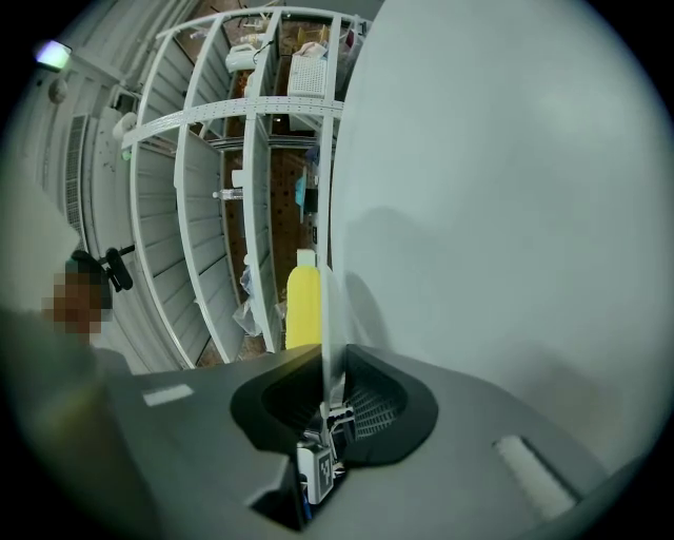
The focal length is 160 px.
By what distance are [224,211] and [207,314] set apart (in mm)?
884

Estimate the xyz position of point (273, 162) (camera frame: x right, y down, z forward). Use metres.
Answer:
(-0.580, -0.920, 1.184)

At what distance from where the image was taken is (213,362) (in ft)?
5.785

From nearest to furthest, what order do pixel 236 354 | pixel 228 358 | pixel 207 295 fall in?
1. pixel 207 295
2. pixel 228 358
3. pixel 236 354

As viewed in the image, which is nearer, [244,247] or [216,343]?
[216,343]

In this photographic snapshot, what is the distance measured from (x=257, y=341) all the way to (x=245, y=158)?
198.6 centimetres

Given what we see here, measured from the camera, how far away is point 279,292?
1.633 metres

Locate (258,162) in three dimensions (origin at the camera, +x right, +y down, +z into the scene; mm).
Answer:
(-504, -655, 821)

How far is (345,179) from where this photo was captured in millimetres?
203

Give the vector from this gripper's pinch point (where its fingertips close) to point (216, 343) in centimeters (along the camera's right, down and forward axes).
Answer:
(-94.2, 52.1, 87.4)

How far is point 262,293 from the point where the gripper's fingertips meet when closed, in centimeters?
98.6

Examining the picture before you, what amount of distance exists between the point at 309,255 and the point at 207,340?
1607 mm

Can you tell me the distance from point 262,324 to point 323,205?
89.0cm

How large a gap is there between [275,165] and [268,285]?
103.8 cm

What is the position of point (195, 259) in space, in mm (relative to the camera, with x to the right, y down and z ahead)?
(-931, -56, 821)

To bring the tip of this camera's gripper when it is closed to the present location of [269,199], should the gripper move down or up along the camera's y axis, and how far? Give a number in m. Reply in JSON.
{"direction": "up", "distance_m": 0.651}

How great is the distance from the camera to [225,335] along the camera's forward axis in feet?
3.657

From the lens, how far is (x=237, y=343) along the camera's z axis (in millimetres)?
1351

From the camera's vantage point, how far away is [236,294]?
146.7 cm

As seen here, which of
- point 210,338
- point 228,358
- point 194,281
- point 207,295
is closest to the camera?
point 194,281

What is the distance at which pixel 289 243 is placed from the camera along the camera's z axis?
148.6 cm

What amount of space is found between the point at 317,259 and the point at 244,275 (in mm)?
485

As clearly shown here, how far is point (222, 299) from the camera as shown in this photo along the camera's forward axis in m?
1.171

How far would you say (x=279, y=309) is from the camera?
3.345 feet

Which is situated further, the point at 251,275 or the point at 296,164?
the point at 296,164

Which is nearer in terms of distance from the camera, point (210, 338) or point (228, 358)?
point (228, 358)
